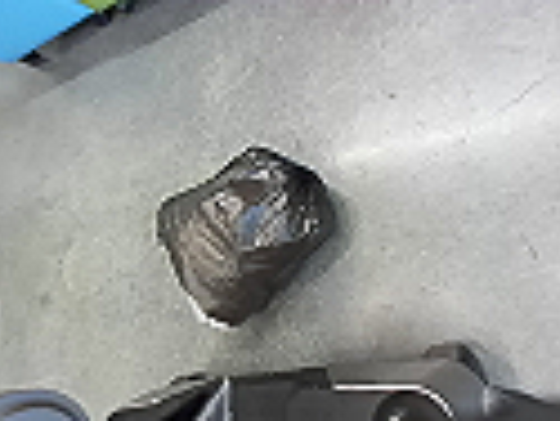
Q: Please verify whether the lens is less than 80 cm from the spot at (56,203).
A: No
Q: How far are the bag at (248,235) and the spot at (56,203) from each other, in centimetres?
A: 106.8 cm
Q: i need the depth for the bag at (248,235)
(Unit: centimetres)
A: 74.1 cm
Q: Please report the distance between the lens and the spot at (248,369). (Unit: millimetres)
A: 928 mm
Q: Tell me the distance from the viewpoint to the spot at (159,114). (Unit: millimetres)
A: 1271 mm
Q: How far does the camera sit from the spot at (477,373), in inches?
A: 24.5 in
